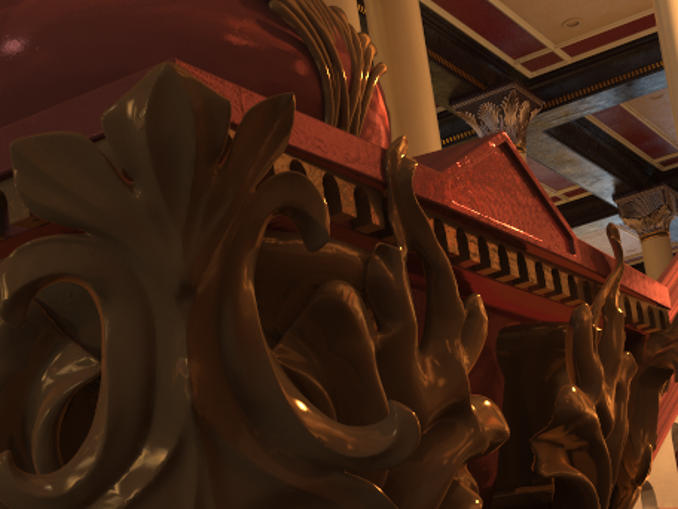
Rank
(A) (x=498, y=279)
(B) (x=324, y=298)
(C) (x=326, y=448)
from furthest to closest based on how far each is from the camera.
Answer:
1. (A) (x=498, y=279)
2. (B) (x=324, y=298)
3. (C) (x=326, y=448)

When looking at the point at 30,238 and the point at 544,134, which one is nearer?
the point at 30,238

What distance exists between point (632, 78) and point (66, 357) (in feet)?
39.8

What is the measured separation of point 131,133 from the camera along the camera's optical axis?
415mm

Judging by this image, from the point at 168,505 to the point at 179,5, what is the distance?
0.27 metres

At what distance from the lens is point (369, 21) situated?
869 cm

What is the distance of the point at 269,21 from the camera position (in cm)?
65

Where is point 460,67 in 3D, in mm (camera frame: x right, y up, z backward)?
(1044, 1599, -11610)

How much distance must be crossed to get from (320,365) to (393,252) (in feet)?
0.18

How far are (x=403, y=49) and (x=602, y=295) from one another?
26.1 feet

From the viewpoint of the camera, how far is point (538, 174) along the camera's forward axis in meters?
15.2

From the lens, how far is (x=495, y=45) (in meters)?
11.8

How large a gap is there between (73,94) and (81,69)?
1cm

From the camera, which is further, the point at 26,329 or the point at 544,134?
the point at 544,134

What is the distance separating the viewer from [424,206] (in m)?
0.55

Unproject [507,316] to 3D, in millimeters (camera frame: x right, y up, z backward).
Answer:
(88, -32, -677)

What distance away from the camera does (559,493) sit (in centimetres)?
65

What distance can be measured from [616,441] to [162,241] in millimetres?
353

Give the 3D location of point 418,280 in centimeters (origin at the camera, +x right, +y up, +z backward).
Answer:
(4, -1, -60)

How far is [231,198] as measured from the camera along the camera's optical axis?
43cm

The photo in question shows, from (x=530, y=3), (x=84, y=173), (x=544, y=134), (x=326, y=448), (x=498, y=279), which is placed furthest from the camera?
(x=544, y=134)

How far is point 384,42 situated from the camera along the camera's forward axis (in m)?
8.56

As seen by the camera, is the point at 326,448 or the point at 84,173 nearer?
the point at 84,173
